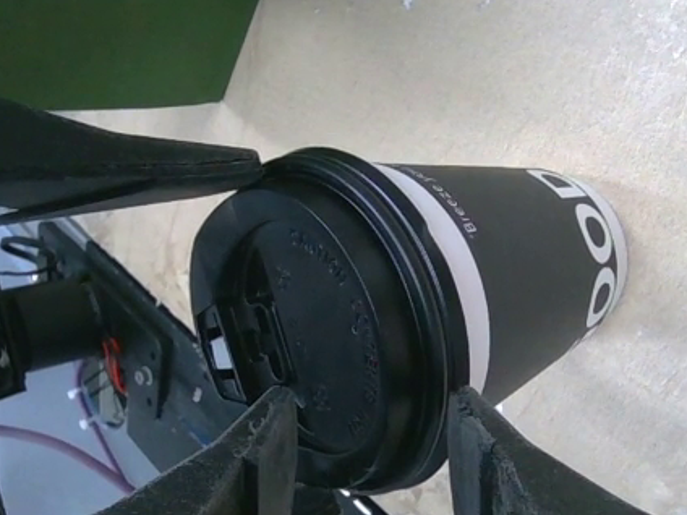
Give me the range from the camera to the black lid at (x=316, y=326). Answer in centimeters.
Roughly 16.6 cm from the viewpoint.
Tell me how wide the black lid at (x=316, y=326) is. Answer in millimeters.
Somewhere near 82 mm.
